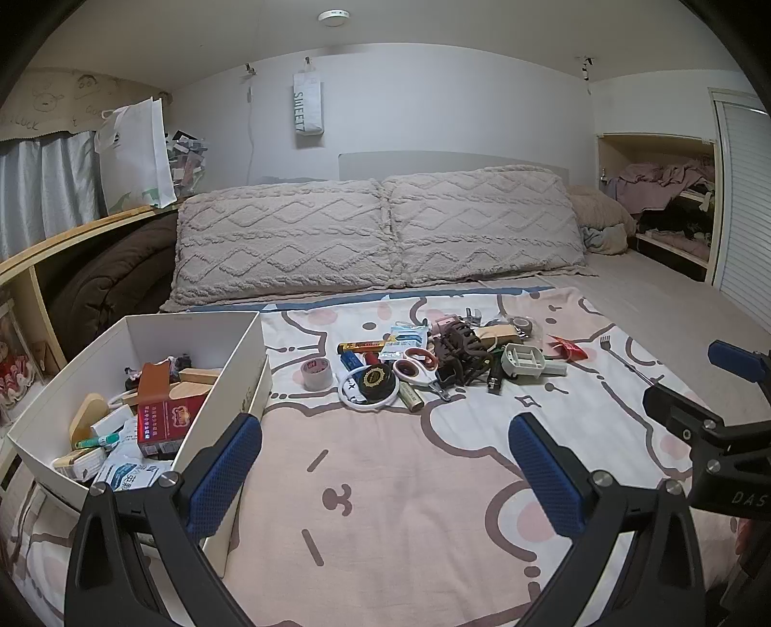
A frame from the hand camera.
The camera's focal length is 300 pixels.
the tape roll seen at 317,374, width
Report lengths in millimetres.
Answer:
43 mm
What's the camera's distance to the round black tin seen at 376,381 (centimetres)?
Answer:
37.9 cm
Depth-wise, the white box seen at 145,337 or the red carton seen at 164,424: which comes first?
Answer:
The red carton
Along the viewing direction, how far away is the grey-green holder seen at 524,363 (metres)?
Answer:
0.378 m
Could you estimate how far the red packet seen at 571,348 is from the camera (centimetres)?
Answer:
40.5 cm
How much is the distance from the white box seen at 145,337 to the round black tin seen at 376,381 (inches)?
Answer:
15.0 in
